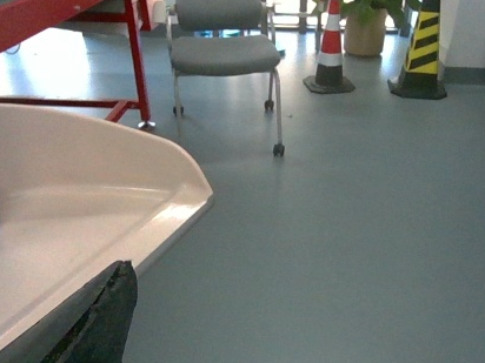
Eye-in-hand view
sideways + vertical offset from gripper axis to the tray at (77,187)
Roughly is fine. 139 millimeters to the left; 82 millimeters down
